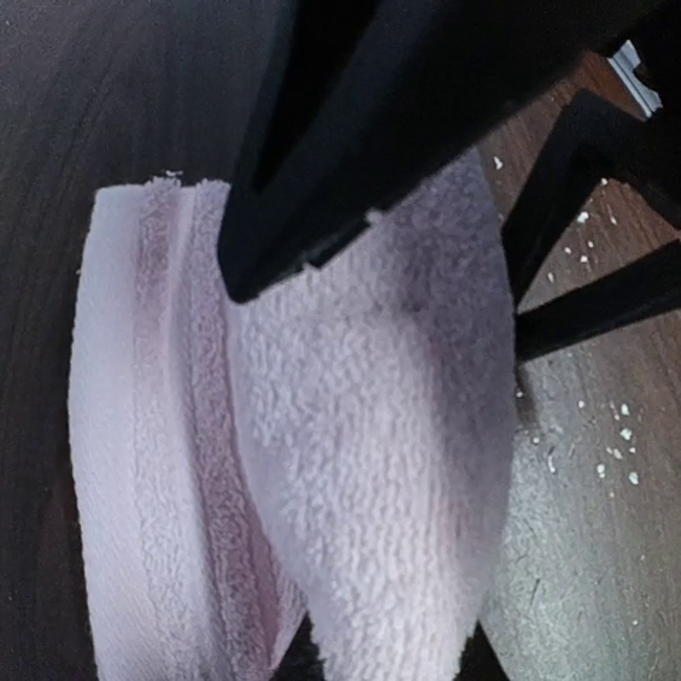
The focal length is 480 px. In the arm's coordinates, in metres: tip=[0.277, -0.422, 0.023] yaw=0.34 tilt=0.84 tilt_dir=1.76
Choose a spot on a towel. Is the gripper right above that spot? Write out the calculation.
Towel: at (295, 450)
Going straight down, the gripper lands at: (377, 593)
Gap right in the picture ≈ -0.020 m
Gap up in the picture ≈ 0.025 m
Picture right, in the arm's axes = (cos(yaw), sin(yaw)) = (cos(0.34), sin(0.34)) = (0.943, 0.333)
Picture up, in the arm's axes = (-sin(yaw), cos(yaw)) = (-0.333, 0.943)
Move = gap right × picture right + gap up × picture up = -0.020 × (0.943, 0.333) + 0.025 × (-0.333, 0.943) = (-0.027, 0.017) m
Goal = tip + move = (0.277, -0.422) + (-0.027, 0.017) = (0.250, -0.405) m
Distance to move = √((-0.027)² + 0.017²) = 0.032 m
Lined up (within 0.02 m)? 0.032 ≥ 0.02, so no
